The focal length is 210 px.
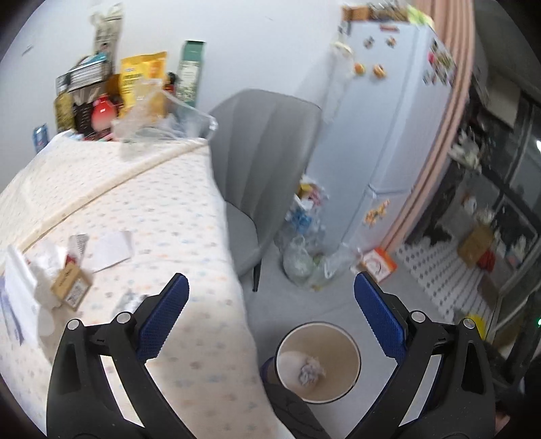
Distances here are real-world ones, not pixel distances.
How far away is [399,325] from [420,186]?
50.63 inches

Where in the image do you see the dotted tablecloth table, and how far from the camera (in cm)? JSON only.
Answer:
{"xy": [162, 223], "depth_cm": 27.5}

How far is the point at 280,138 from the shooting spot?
644 millimetres

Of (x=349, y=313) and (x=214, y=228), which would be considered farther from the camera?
(x=349, y=313)

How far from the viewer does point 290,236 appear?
114.3 cm

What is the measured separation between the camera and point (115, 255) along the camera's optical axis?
0.205 metres

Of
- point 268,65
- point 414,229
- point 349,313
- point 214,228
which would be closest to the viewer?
point 214,228

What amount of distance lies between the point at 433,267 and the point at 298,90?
1782 millimetres

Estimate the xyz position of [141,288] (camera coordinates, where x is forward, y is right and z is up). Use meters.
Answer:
(0.190, -0.144, -0.080)

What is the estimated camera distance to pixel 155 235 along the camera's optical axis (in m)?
0.254

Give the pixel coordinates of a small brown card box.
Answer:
(69, 289)

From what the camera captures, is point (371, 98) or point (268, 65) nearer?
point (371, 98)

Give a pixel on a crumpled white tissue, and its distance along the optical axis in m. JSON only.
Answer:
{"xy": [309, 371], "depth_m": 0.562}

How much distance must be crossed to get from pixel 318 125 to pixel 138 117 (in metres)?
0.481

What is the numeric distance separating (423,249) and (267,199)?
1759 millimetres

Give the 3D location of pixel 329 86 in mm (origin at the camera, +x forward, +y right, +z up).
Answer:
(968, 331, 725)

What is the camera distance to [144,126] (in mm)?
381

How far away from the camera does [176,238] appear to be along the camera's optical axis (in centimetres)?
25.9

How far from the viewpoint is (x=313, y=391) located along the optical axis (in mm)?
492

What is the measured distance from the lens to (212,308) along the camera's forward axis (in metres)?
0.196
